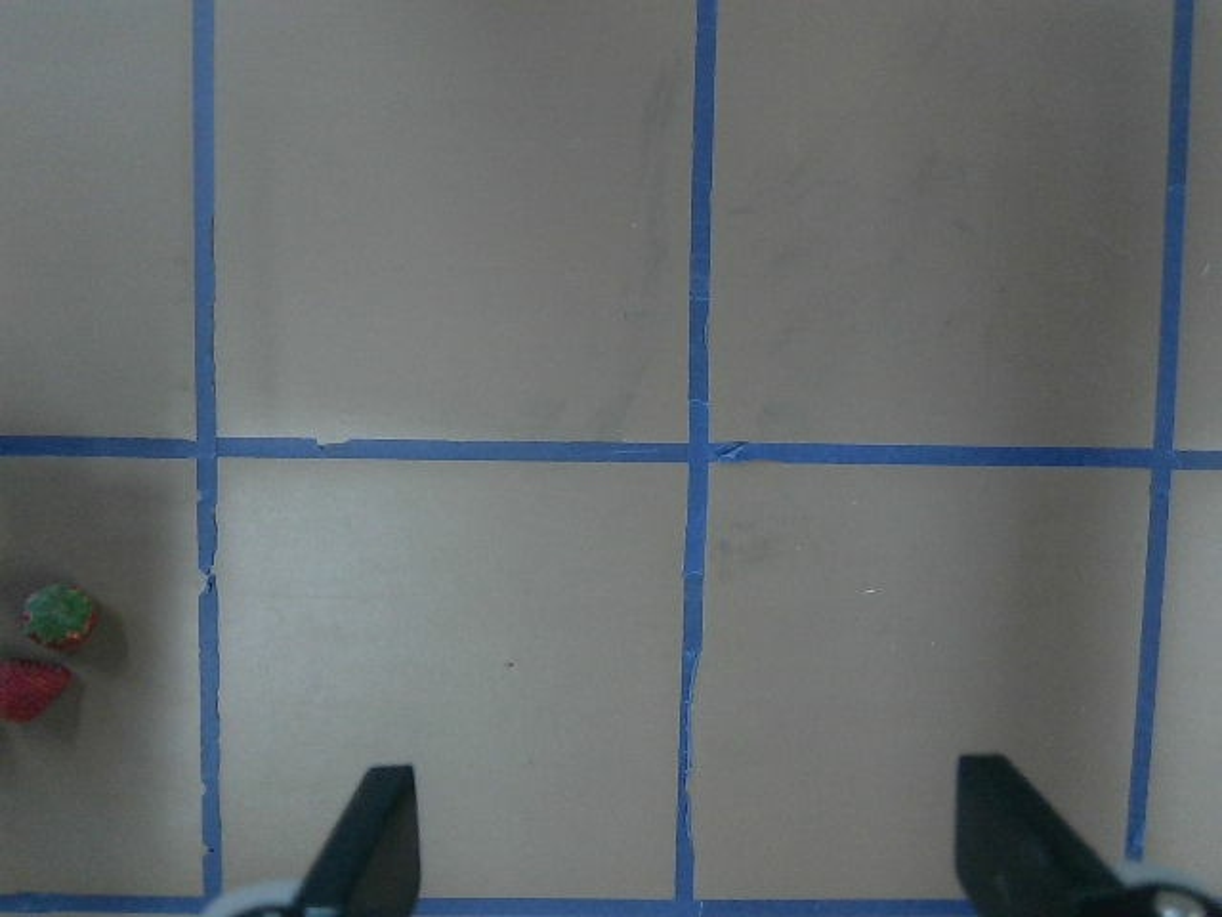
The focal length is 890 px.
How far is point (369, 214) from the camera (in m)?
0.430
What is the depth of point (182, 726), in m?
0.447
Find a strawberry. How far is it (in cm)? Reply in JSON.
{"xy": [31, 686], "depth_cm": 42.3}
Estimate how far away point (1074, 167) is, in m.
0.435
